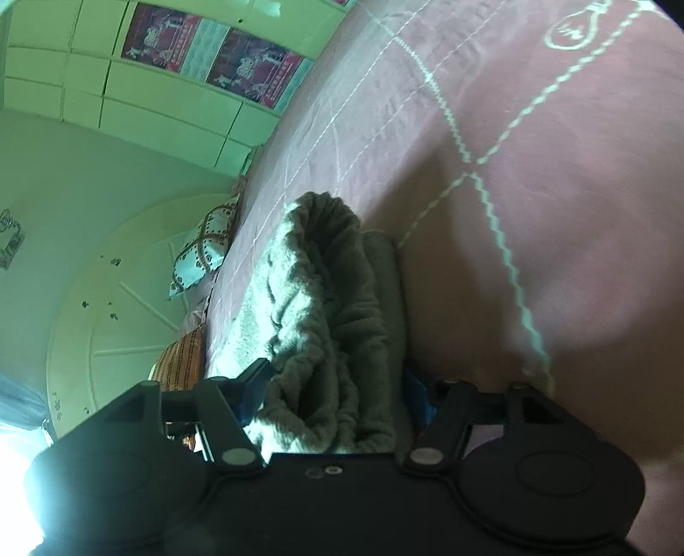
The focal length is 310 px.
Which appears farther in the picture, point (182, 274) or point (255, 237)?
point (182, 274)

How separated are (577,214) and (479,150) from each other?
0.074m

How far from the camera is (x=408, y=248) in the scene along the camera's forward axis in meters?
0.177

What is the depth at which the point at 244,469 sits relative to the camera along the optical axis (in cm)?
5.2

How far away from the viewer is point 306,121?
1.911 ft

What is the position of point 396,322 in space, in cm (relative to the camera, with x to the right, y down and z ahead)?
(2.9, 1.5, 14.3)

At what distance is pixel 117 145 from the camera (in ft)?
5.171

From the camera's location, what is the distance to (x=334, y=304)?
0.145 meters

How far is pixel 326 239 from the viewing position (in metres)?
0.167

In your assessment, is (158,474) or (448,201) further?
(448,201)

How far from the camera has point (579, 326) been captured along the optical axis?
0.254ft

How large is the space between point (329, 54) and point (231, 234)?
70.0 cm

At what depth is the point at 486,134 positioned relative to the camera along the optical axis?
14.1 cm

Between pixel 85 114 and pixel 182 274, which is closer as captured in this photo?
pixel 182 274

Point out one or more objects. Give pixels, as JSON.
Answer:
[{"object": "pants", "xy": [325, 307]}]

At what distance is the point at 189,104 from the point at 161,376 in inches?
62.22

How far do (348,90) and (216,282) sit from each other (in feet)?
2.555

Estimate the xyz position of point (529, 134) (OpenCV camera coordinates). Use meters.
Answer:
(0.091, -0.071, 0.114)
